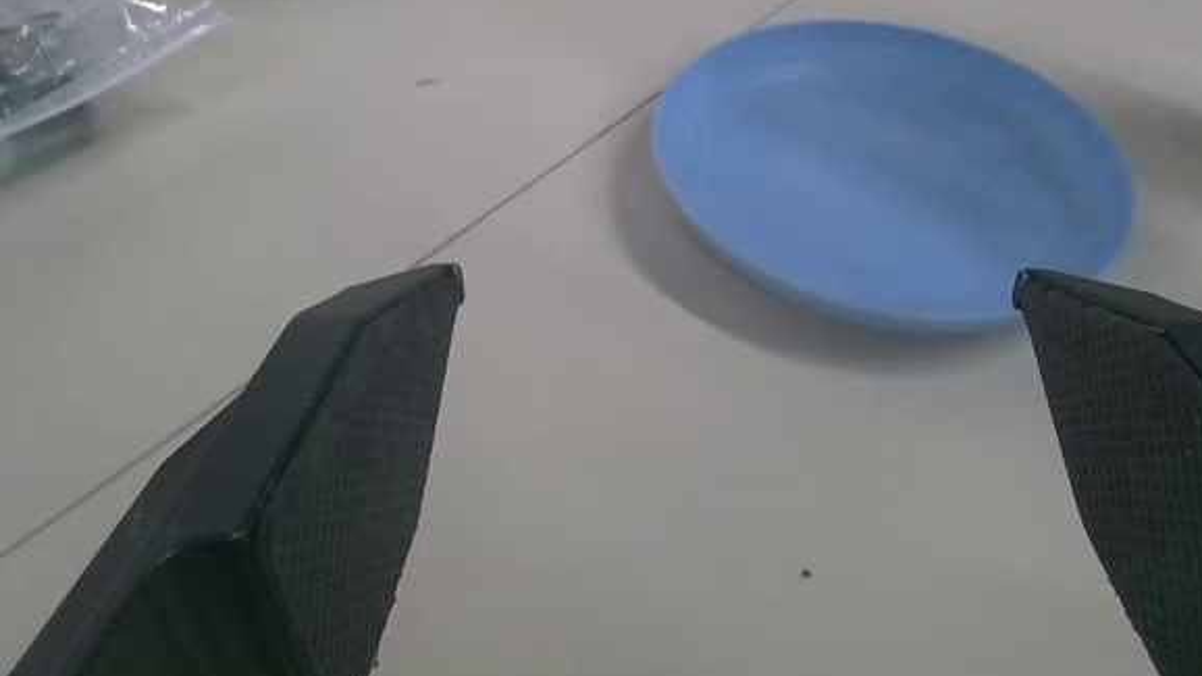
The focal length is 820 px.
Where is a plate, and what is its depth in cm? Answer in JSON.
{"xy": [880, 171], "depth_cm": 33.6}
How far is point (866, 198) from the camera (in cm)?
32.1
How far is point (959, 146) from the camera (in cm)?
34.9
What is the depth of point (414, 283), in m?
0.089
